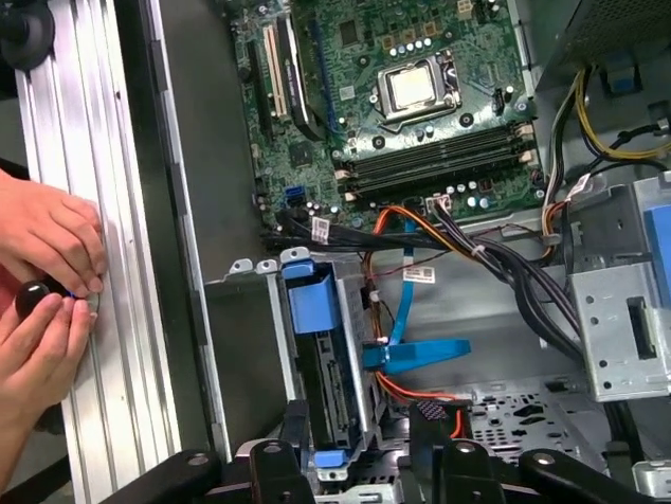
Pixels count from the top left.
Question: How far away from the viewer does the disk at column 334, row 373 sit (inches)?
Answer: 9.4 in.

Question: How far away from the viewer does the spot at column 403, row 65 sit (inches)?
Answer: 14.3 in.

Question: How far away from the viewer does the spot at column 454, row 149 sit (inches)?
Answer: 13.7 in.

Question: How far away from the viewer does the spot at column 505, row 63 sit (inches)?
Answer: 13.6 in.

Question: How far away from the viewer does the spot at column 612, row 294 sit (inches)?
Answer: 7.6 in.

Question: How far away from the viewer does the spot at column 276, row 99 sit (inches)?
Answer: 15.0 in.

